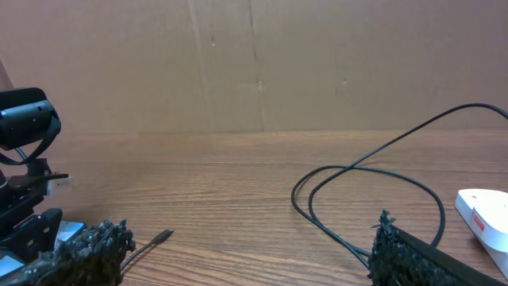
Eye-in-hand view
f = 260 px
Question: does the white adapter @ column 480, row 203 fall within 20 centimeters of gripper tips
Reply YES or NO.
Answer: NO.

